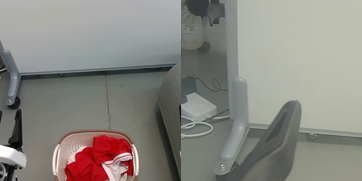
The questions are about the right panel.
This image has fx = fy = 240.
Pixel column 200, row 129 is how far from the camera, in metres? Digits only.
0.953
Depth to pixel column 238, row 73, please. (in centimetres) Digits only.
76.7
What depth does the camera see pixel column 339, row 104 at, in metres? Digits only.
0.759
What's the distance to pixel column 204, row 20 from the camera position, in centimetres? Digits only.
145.8
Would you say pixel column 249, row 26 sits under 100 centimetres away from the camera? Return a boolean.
True
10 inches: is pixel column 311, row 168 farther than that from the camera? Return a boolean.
True
